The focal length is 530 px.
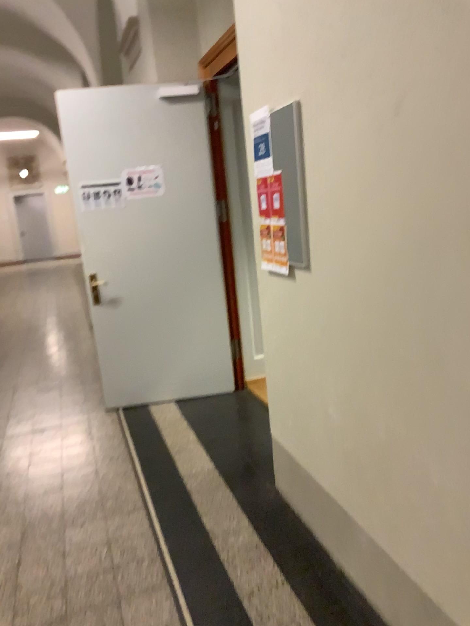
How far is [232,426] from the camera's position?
3551 mm

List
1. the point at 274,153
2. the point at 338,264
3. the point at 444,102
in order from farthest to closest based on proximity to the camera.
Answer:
the point at 274,153
the point at 338,264
the point at 444,102

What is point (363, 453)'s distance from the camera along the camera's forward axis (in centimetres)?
186

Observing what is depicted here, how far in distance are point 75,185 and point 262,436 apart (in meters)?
2.18

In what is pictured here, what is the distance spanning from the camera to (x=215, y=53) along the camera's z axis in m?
3.53

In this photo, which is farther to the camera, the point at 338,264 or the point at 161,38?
the point at 161,38

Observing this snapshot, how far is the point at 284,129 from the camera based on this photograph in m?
2.05

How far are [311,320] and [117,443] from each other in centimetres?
189

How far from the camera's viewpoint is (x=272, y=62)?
205 centimetres

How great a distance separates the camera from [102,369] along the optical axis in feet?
13.4

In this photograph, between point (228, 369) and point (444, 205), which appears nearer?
point (444, 205)

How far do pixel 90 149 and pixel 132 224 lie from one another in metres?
0.60

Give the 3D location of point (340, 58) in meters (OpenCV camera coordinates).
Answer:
(0.32, -0.77, 1.59)

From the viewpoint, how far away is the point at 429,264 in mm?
1348

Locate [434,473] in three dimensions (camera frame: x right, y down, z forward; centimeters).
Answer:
(56, 45, 148)

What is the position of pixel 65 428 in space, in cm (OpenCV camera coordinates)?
(-119, 82, 372)

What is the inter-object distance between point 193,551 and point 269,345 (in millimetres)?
1004

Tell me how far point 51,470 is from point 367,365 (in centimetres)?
222

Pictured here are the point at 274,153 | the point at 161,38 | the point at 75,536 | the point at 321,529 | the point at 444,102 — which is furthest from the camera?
the point at 161,38

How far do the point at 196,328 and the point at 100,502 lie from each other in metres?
1.64

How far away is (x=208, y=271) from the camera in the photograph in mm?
4012

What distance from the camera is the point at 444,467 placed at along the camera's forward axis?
143 cm

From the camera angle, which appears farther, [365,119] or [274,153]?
[274,153]
